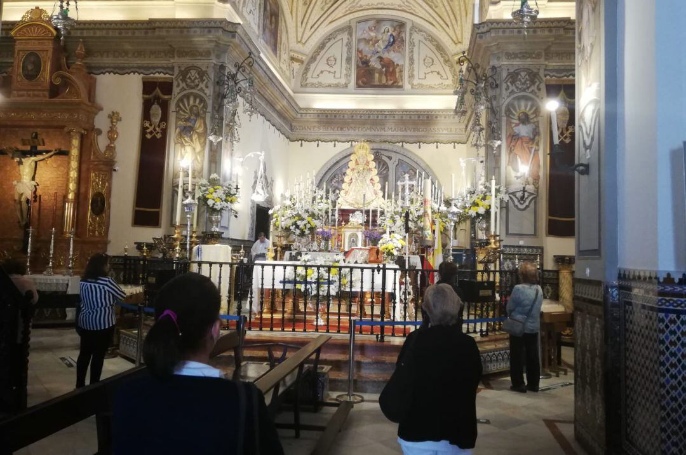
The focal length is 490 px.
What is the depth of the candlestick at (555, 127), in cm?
465.6
